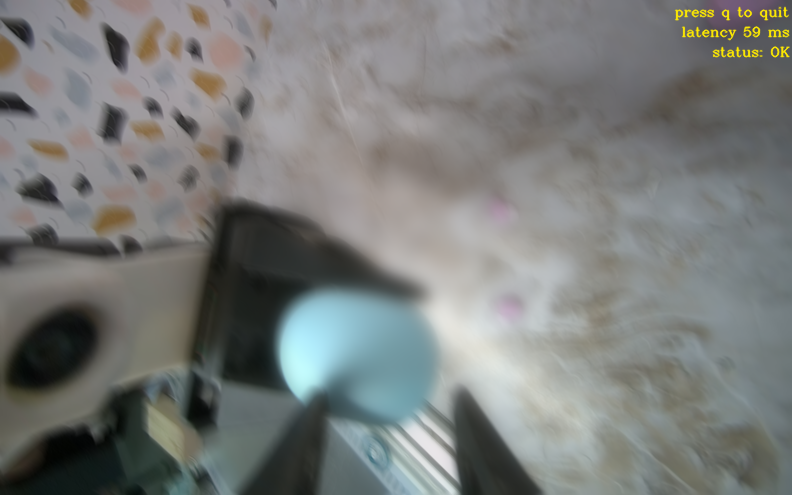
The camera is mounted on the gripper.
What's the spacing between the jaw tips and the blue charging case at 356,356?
1.8 cm
